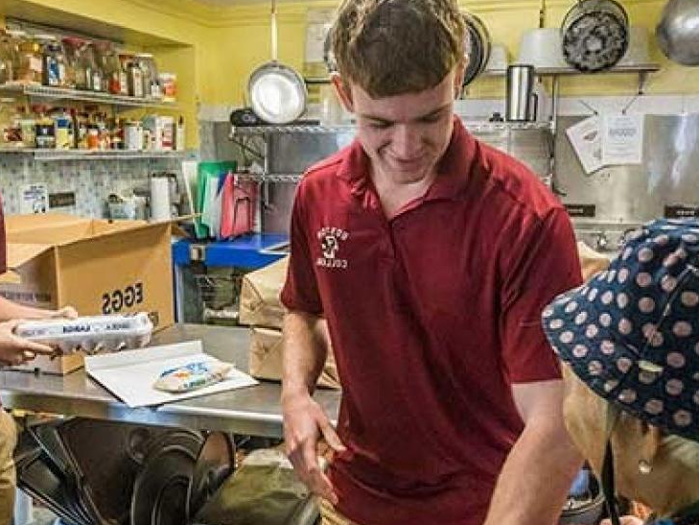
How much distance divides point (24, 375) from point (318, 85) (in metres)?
3.53

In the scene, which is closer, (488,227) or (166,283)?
(488,227)

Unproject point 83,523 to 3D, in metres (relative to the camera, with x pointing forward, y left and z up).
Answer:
(2.05, 0.76, -0.75)

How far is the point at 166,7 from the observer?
4654 millimetres

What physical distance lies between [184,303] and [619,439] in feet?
13.8

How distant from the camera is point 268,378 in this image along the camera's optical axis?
2.02 metres

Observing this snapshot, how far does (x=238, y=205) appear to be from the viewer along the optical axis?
5.10 metres

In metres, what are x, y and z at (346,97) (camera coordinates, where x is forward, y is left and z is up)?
(1.22, 0.01, 0.27)

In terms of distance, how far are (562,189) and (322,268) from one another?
3.79 m

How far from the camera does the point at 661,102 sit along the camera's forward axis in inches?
181

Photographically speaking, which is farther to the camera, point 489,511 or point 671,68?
point 671,68

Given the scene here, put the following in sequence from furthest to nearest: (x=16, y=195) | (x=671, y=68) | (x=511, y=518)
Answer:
(x=671, y=68) > (x=16, y=195) > (x=511, y=518)

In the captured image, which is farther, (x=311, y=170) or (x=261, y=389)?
(x=261, y=389)

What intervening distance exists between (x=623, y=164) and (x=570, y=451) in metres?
3.98

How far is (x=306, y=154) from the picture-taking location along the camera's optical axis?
17.2 ft

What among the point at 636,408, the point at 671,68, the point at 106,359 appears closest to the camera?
the point at 636,408

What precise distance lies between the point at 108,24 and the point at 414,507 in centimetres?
369

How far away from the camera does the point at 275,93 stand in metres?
4.85

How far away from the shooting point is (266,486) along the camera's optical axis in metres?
2.22

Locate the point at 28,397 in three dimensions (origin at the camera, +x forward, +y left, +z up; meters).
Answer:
(1.93, 0.86, -0.36)

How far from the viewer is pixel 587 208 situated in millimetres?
4754

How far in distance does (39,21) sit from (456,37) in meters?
3.51

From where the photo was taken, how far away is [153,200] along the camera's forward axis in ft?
15.8
